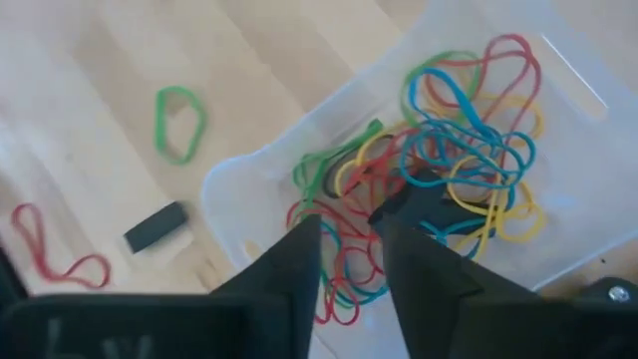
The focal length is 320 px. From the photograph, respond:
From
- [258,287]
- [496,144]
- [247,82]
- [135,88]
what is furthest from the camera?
[135,88]

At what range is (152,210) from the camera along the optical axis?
0.29 m

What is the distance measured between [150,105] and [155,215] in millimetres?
99

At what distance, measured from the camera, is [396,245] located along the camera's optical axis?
0.09 metres

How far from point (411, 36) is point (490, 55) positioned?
0.06 metres

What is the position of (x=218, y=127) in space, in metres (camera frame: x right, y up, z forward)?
(-0.084, 0.043, 0.272)

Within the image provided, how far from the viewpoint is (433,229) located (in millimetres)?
200

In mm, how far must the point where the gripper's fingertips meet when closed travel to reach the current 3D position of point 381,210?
104

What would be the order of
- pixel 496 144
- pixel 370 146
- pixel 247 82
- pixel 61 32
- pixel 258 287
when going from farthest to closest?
pixel 61 32 → pixel 247 82 → pixel 370 146 → pixel 496 144 → pixel 258 287

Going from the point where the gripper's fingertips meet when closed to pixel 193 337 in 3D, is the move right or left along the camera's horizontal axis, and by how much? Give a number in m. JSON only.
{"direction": "left", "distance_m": 0.025}

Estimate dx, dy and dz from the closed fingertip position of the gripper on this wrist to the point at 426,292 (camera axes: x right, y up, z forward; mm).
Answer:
(12, -6, -40)

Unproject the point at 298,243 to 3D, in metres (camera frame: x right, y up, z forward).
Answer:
(-0.005, -0.016, 0.080)

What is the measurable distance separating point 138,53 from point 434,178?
0.28 metres

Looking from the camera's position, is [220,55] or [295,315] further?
[220,55]

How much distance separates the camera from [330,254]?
243 millimetres

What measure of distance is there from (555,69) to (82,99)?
1.294 ft

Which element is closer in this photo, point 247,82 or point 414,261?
point 414,261

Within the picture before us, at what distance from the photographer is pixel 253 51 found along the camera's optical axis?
0.27m

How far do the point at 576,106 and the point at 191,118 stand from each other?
28.6 cm

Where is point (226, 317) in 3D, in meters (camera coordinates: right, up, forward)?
(-0.010, -0.015, 0.035)

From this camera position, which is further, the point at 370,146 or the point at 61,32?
the point at 61,32

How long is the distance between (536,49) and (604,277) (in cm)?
15.1

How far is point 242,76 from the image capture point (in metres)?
0.27

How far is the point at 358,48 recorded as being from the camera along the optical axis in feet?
0.80

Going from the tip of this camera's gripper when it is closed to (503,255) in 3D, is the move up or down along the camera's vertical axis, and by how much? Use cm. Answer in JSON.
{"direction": "down", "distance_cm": 3.4}

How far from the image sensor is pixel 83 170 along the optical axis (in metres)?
0.31

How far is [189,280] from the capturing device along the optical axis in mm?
277
